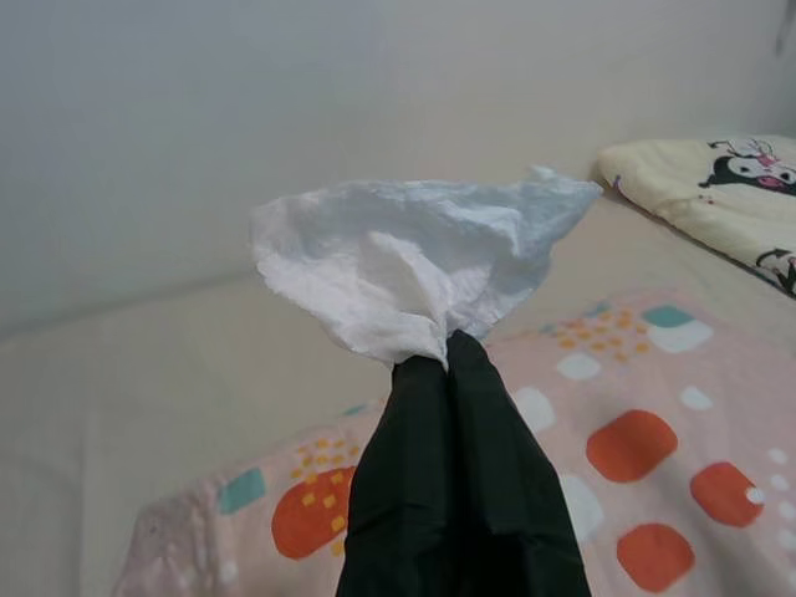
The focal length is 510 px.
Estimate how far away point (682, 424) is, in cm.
39.4
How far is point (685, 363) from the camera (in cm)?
45.1
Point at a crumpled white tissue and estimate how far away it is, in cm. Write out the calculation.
Location: (411, 255)
Edges: (265, 281), (548, 261)
Size in the image = √((548 − 265)² + (281 − 261)²) = 284 px
Real size ≈ 6.6 cm
Distance from the camera = focal length × real size ÷ size in the image = 510 × 6.6 ÷ 284 = 11.9 cm
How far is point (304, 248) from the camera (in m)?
0.120
